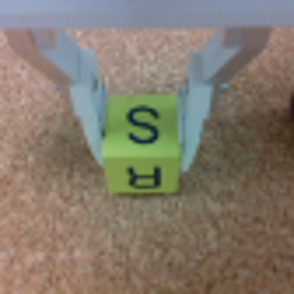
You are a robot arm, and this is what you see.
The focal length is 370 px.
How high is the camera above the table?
16.9 centimeters.
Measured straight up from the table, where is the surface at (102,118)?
3.8 centimeters.
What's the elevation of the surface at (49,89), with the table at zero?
0.0 centimeters.
